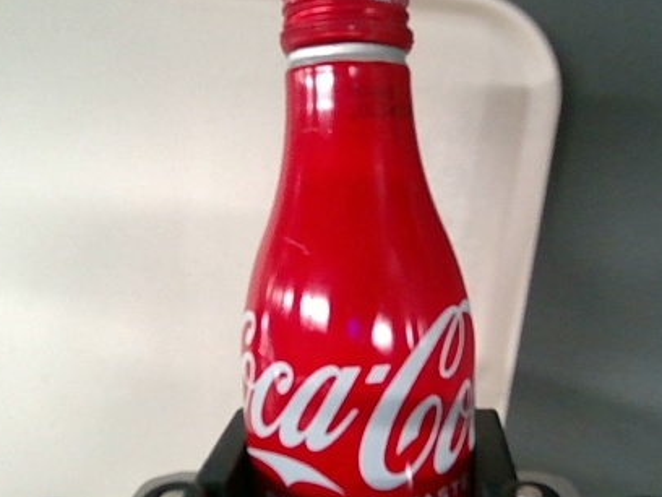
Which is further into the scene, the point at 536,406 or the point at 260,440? My answer is the point at 536,406.
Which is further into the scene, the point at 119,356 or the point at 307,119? My answer is the point at 119,356.
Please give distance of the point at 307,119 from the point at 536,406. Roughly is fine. Looks like 152 millimetres.
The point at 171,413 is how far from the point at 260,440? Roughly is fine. 139 millimetres
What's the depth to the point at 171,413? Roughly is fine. 252 millimetres.
